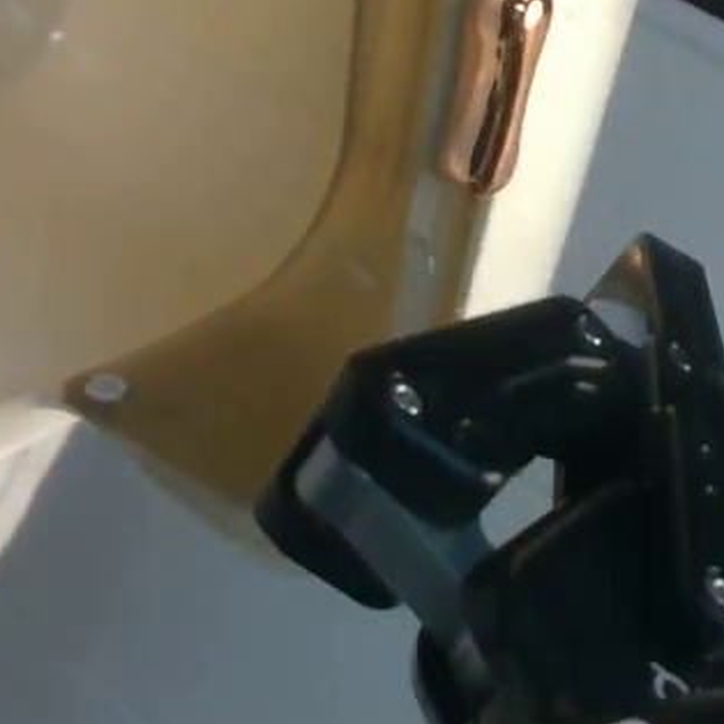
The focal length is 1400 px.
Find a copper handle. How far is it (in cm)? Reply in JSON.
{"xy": [508, 17], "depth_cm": 25.6}
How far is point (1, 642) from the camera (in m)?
1.428
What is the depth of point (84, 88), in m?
0.505
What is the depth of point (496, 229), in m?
0.296
